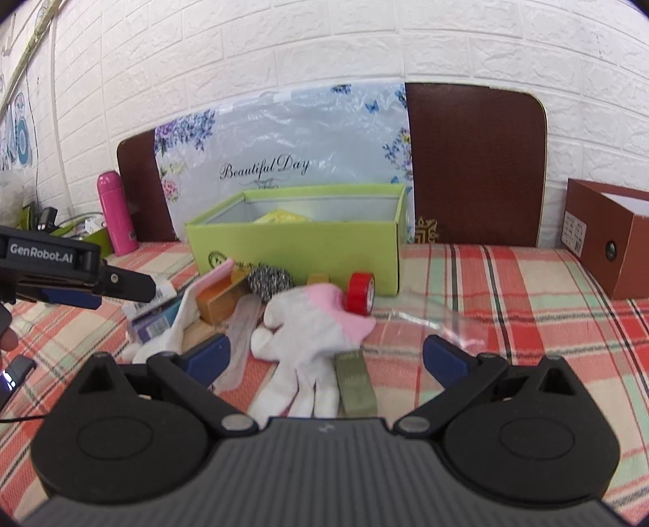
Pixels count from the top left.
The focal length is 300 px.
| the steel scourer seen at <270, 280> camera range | 33 cm |
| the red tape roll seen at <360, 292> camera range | 29 cm |
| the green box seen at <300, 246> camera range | 33 cm |
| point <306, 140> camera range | 44 cm |
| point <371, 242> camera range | 31 cm |
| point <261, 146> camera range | 46 cm |
